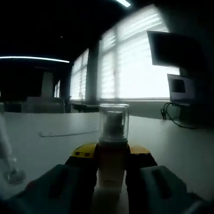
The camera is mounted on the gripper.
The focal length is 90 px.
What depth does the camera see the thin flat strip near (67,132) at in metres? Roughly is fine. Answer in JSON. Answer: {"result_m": 0.34}
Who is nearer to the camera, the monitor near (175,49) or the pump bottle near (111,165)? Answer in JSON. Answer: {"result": "pump bottle"}
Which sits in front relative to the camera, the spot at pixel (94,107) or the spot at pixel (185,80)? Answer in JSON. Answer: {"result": "spot at pixel (185,80)"}
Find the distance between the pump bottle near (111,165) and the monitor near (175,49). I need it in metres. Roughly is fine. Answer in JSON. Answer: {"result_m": 0.94}
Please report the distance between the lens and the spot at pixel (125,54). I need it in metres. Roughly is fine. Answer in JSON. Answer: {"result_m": 1.53}
